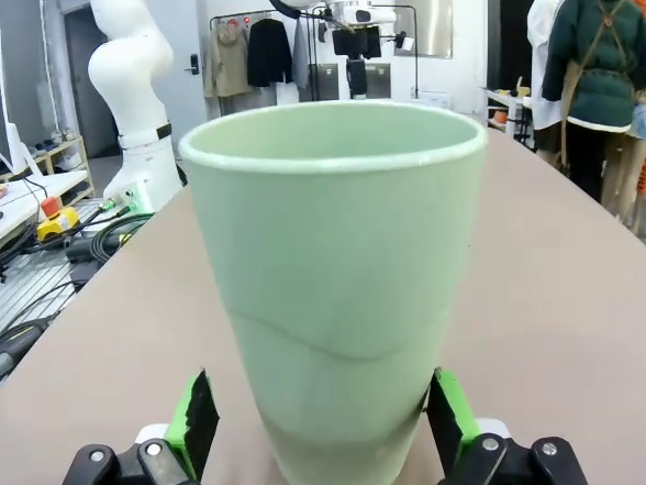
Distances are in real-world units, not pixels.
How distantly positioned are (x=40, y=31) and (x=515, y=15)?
4381 mm

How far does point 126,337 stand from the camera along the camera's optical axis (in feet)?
0.884

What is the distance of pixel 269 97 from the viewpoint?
371.1 cm

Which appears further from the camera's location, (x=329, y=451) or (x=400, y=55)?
(x=400, y=55)

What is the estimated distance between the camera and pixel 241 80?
11.641 feet

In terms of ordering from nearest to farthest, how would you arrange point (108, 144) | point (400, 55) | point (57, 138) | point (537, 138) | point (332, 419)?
point (332, 419) → point (537, 138) → point (57, 138) → point (400, 55) → point (108, 144)

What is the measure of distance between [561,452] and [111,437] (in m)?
0.222

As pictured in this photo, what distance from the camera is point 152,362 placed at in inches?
9.67

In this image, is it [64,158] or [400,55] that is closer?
[64,158]

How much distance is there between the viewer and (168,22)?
126.88 inches

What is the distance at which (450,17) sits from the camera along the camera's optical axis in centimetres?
328.0

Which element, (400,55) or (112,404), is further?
(400,55)

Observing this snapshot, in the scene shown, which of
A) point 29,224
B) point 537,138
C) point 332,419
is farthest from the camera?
point 537,138

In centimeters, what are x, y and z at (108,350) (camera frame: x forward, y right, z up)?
(25.6, -15.8, -7.8)

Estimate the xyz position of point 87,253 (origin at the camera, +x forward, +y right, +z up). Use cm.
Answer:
(65.5, -43.9, -1.7)

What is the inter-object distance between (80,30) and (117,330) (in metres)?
5.093

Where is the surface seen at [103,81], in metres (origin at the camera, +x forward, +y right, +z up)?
(0.617, -0.401, 0.299)

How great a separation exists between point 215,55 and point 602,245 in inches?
145.92

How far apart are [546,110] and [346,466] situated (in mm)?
2142

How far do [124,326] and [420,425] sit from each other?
8.94 inches

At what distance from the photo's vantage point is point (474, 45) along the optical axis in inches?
133.59

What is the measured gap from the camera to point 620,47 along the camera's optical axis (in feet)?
4.027

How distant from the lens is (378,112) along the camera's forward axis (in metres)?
0.126
